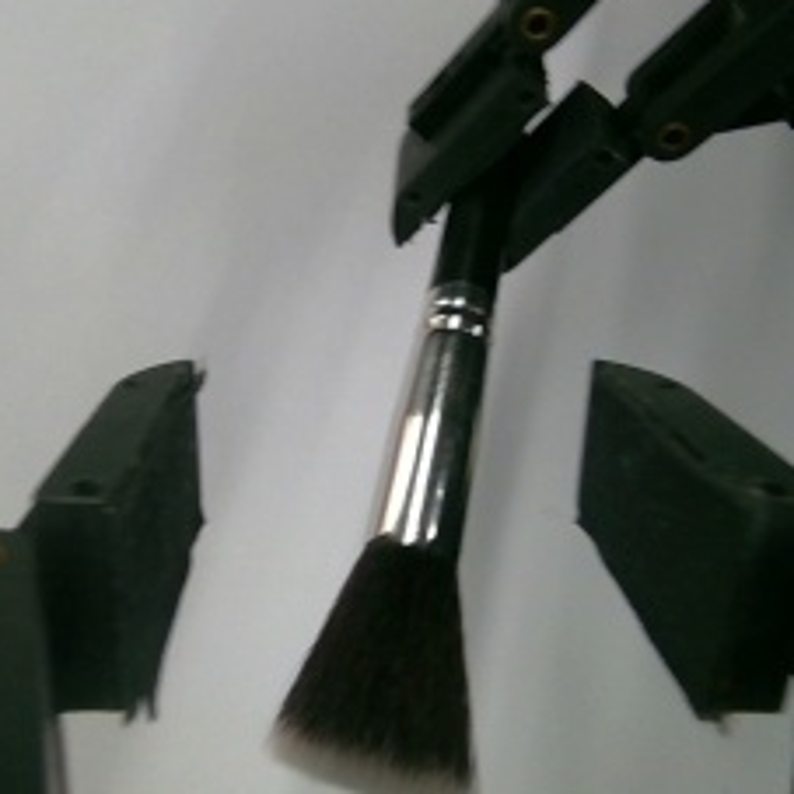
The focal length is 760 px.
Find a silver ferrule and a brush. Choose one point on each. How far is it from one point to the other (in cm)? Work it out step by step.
Silver ferrule: at (428, 484), depth ≈ 10.7 cm
Brush: at (376, 711), depth ≈ 9.0 cm
Gap in the image plane ≈ 2.6 cm
Depth gap = 10.7 - 9.0 = 1.7 cm
Straight-line distance = √(gap in the image plane² + depth gap²) = √(2.6² + 1.7²) = 3.1 cm
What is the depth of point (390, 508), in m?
0.107
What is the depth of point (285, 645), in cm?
20.7
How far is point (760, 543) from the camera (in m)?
0.070
